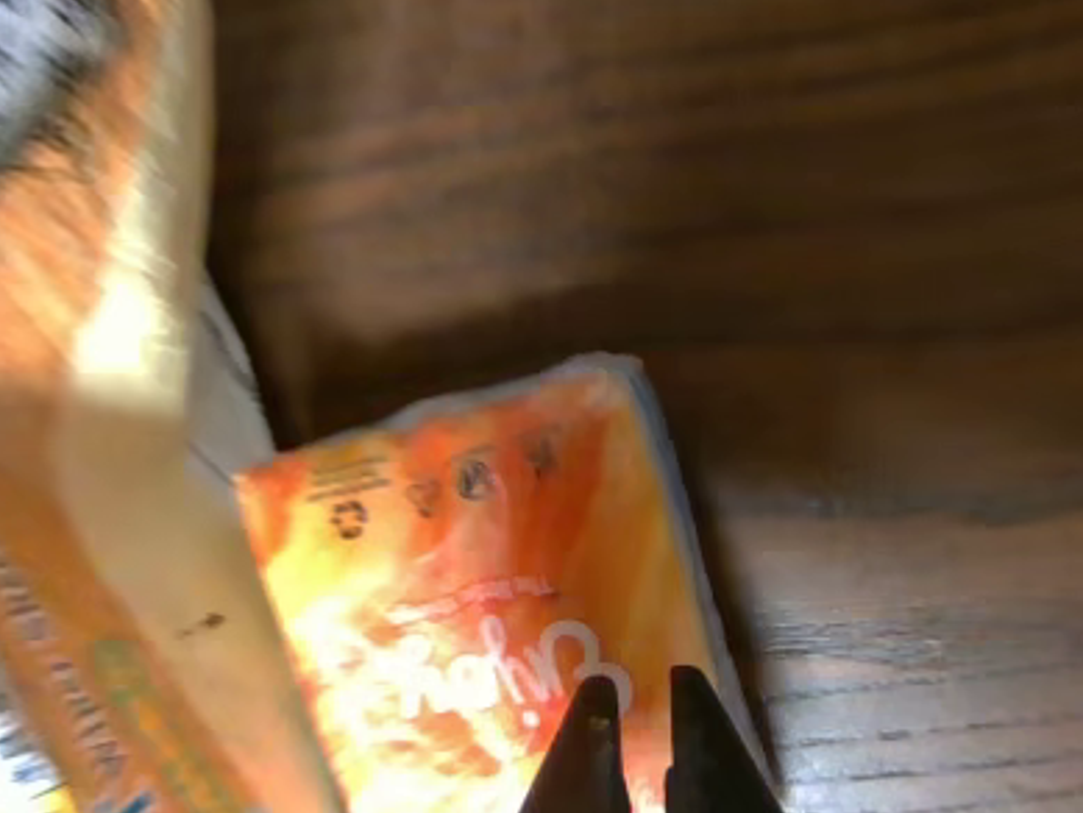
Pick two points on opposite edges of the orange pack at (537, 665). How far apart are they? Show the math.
True size ≈ 5.1 cm
Edge pixels: (321, 734), (711, 610)
Size in the image = √((711 - 321)² + (734 - 610)²) = 409 px
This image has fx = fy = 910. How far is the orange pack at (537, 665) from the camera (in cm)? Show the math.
Depth = focal length × true size / size in the image = 910 × 5.1 / 409 = 11.3 cm
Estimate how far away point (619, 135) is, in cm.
12.6
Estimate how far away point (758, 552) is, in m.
0.130
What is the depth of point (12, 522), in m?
0.093
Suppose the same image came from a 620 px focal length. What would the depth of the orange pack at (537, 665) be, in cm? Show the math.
Depth = focal length × true size / size in the image = 620 × 5.1 / 409 = 7.7 cm
